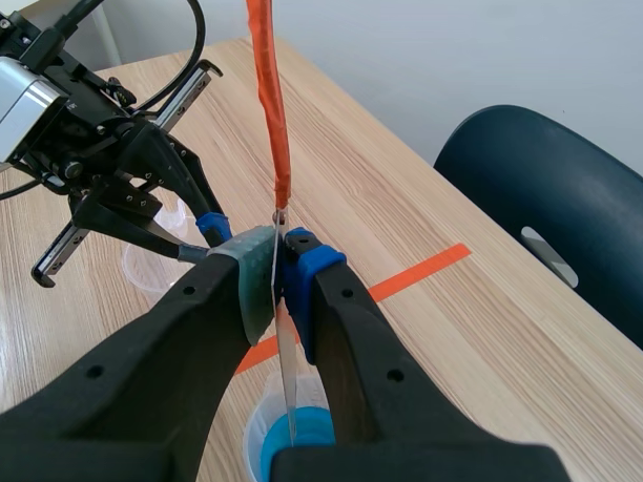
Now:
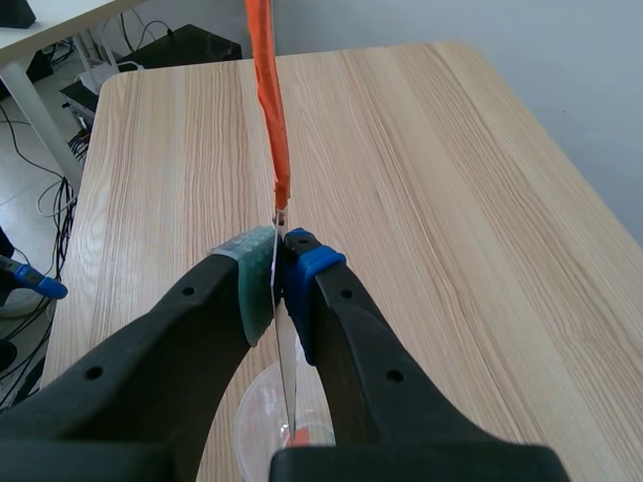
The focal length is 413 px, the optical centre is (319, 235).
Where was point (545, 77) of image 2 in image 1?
[344, 50]
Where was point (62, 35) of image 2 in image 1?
out of view
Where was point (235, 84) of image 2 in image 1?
hidden
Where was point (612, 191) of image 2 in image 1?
[416, 126]
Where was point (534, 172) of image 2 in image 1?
[326, 107]
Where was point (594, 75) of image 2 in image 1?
[374, 42]
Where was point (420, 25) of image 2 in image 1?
[242, 30]
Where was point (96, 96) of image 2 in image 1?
out of view
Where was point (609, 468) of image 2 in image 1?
[384, 252]
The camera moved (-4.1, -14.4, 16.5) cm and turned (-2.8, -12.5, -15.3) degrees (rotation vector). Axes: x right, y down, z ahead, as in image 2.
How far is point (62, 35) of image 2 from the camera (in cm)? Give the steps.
In image 1: out of view, so can't triangulate
Depth by eye: about 75.0 cm
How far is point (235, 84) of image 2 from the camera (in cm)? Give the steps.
In image 1: hidden, so can't triangulate
Depth by eye: about 61.7 cm
